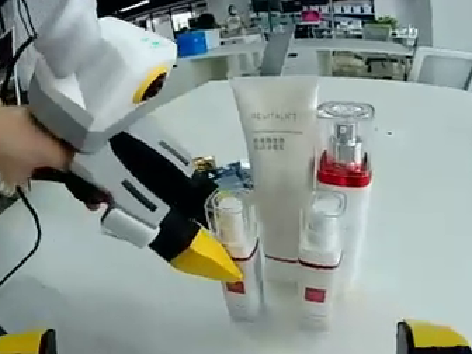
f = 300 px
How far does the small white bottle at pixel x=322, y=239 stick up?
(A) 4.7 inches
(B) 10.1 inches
A
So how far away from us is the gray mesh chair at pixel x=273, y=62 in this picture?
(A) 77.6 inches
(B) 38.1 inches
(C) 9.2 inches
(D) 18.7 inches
A
